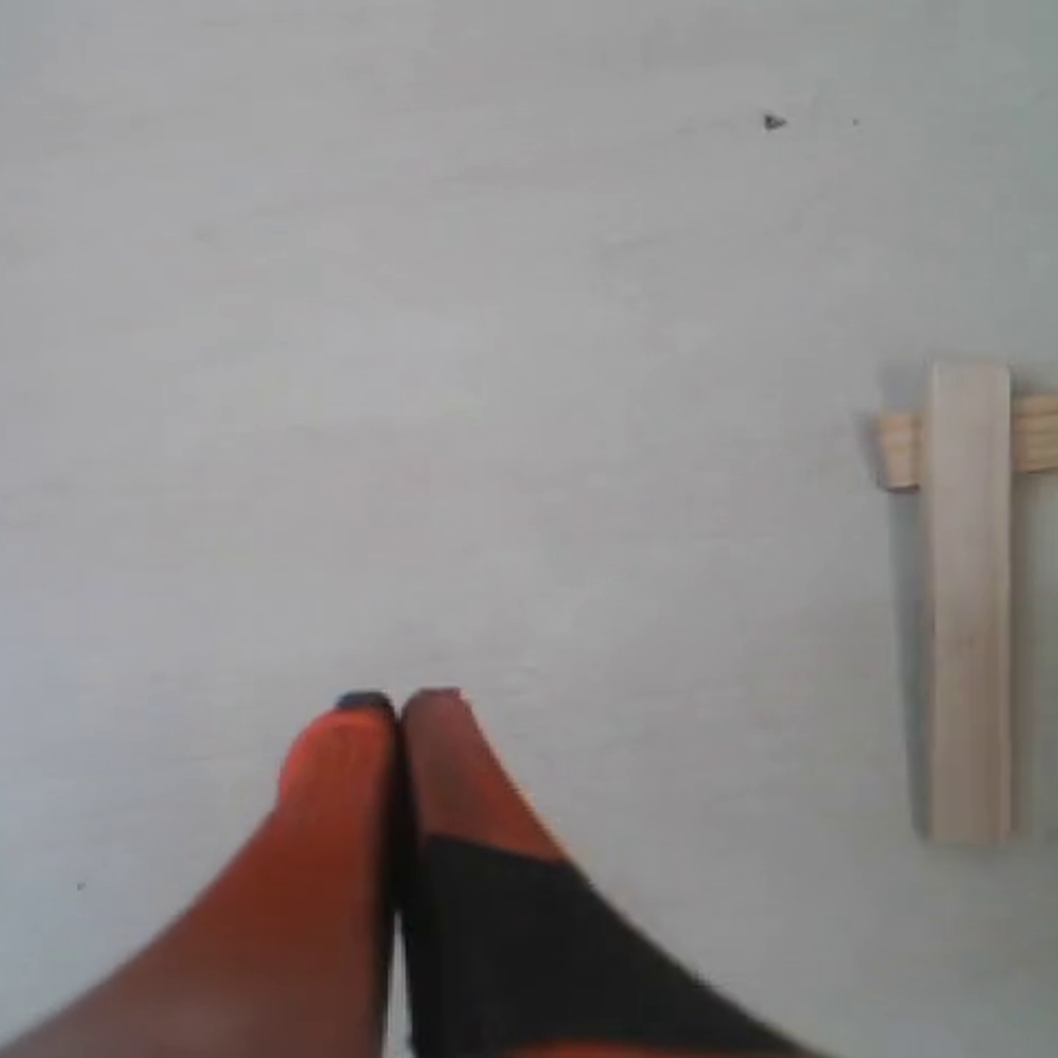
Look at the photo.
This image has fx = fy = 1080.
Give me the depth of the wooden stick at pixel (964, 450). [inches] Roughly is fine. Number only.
10

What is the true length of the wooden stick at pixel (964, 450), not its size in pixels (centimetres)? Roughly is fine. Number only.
11

